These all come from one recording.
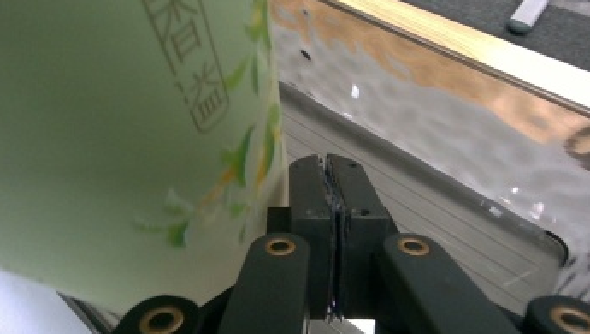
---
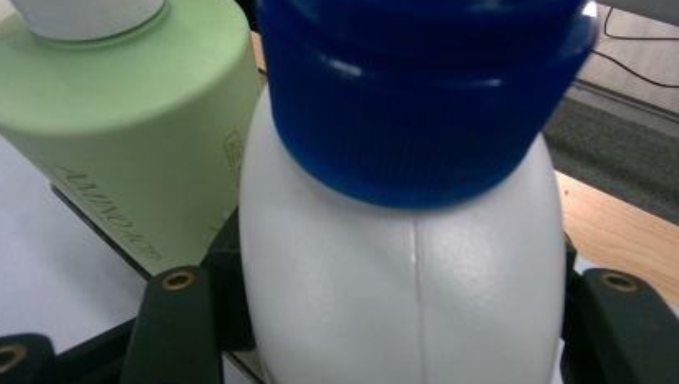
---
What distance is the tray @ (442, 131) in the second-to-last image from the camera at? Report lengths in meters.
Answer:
About 0.181 m.
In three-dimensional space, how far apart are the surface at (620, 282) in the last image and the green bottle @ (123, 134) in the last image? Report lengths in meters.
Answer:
About 0.118 m.
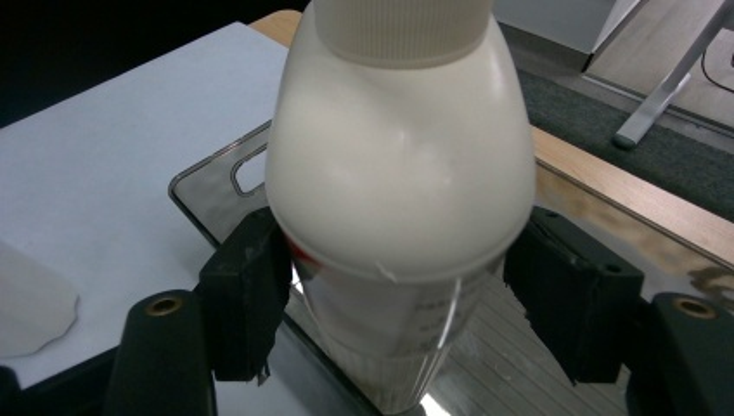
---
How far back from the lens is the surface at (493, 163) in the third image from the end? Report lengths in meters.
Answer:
About 0.175 m.
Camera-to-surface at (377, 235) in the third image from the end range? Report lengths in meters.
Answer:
About 0.081 m.
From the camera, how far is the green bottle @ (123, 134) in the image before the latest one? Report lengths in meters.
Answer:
About 0.090 m.
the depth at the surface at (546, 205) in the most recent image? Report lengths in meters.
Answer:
About 0.218 m.
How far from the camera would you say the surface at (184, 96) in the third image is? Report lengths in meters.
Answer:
About 0.368 m.
